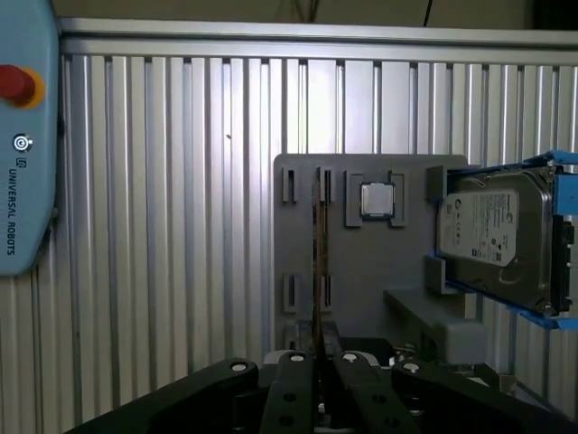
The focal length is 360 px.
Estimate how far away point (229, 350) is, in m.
0.379
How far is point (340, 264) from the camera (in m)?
0.373
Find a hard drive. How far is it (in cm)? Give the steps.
Position in the image: (504, 241)
Edge pixels: (505, 166), (505, 301)
Span in the image = 301 - 166 = 135 px
Real span ≈ 10.3 cm
Depth = focal length * real span / span in the image = 360 * 10.3 / 135 = 27.5 cm
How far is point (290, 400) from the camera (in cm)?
9.1
